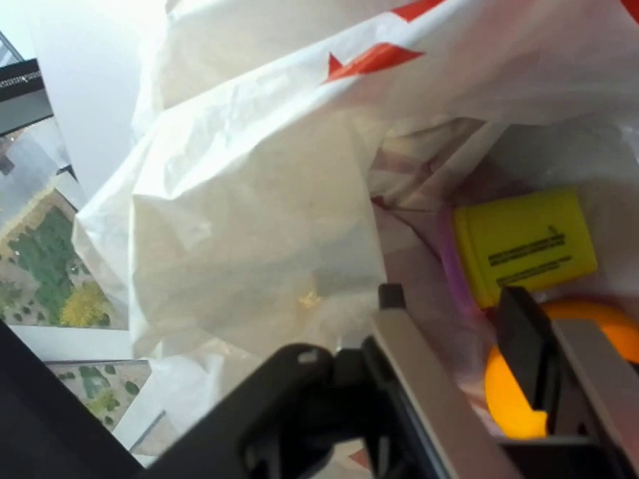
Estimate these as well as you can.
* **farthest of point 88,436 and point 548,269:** point 88,436
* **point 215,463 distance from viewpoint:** 0.083 m
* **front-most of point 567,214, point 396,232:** point 567,214
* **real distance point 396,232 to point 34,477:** 0.842 m
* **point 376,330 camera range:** 0.126 m
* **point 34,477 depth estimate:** 0.828 m
